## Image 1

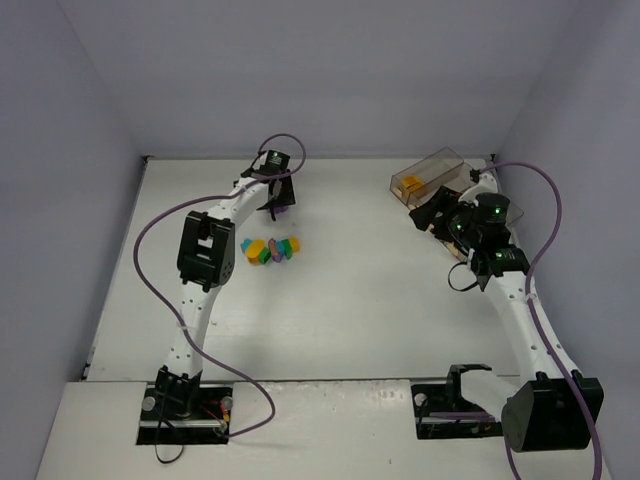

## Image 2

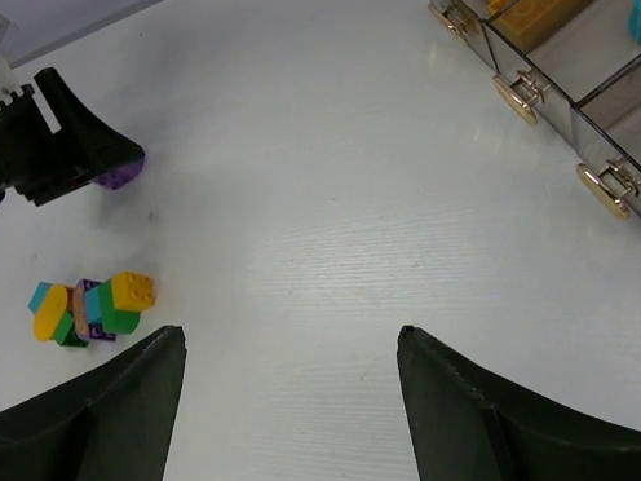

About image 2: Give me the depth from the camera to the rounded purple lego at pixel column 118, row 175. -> 52 cm.
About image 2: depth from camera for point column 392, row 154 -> 40 cm.
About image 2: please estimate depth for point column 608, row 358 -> 30 cm.
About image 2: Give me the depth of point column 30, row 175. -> 41 cm.
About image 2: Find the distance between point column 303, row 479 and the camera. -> 36 cm.
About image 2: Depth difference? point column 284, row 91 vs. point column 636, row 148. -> 14 cm.
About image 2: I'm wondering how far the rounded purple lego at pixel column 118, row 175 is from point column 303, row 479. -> 35 cm.
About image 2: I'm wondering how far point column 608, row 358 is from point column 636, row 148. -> 13 cm.
